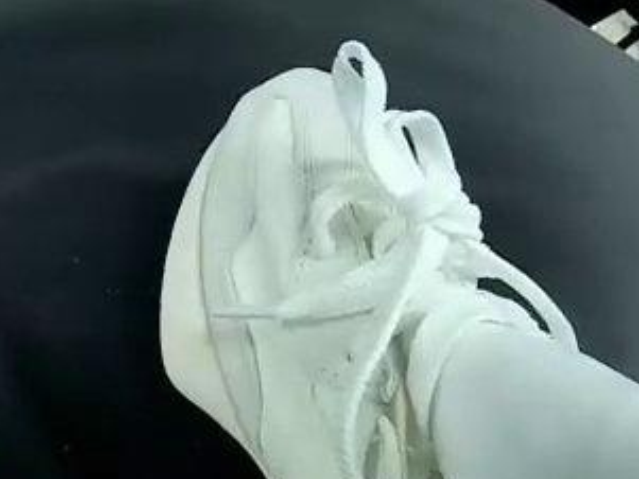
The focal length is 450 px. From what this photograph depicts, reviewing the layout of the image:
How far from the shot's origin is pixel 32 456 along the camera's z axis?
0.485 feet

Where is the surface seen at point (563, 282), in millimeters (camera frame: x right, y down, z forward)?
(172, 25, 284)

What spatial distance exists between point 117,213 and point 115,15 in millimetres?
163

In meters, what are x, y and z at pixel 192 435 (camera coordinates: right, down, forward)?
(-0.057, 0.081, 0.174)

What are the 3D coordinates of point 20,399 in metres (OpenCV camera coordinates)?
(-0.135, 0.059, 0.157)

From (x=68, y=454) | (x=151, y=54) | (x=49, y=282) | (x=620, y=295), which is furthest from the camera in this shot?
(x=620, y=295)

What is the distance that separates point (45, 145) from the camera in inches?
8.30

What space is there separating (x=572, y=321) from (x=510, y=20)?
0.357 meters

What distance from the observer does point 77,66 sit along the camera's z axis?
238 mm

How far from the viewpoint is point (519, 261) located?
0.276 m

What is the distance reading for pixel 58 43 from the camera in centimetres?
24.2

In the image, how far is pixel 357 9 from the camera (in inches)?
13.37

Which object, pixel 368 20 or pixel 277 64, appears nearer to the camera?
pixel 277 64

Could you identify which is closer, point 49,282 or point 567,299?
point 49,282

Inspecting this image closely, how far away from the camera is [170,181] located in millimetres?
223

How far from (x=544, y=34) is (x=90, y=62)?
1.565ft

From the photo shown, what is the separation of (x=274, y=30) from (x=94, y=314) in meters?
0.223

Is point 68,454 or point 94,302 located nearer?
point 68,454

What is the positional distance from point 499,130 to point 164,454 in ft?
1.045

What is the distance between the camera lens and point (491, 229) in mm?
279

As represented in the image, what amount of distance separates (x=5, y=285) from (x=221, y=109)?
0.490ft

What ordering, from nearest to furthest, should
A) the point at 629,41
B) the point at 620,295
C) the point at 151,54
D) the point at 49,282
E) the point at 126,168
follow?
the point at 49,282 → the point at 126,168 → the point at 151,54 → the point at 620,295 → the point at 629,41

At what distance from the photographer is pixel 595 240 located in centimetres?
31.9
